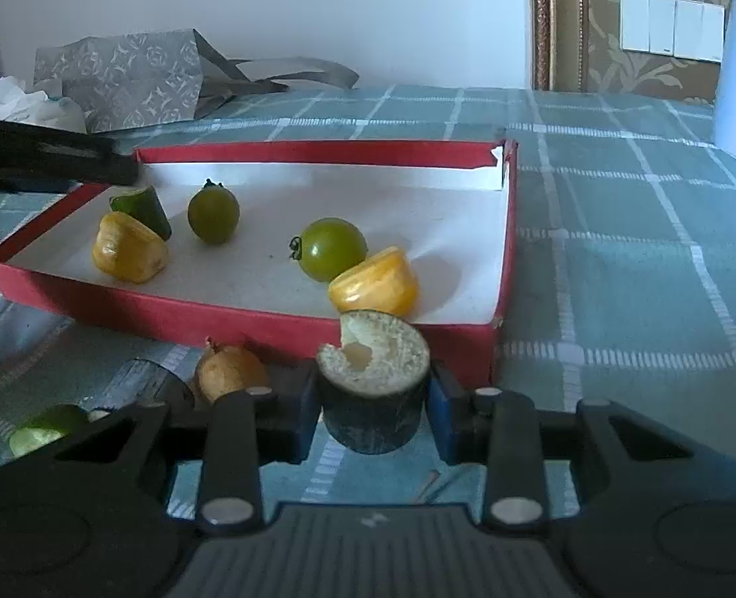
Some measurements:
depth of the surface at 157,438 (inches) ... 3.0
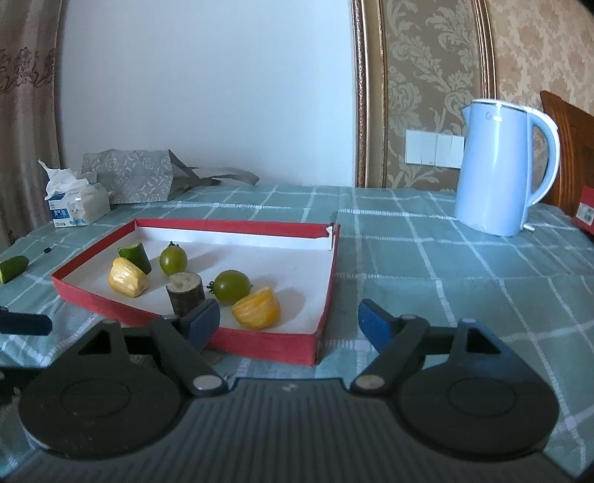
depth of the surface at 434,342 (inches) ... 3.2
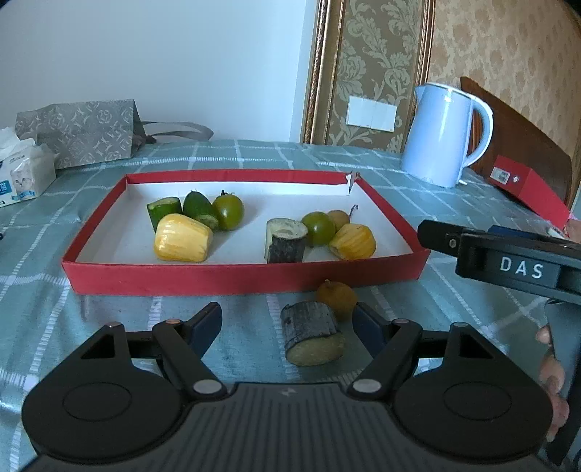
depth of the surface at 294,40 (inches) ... 25.3
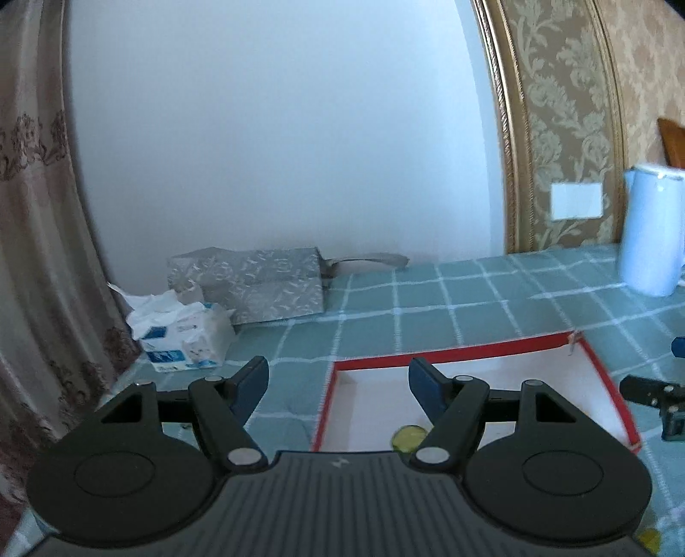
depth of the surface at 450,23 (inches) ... 21.8
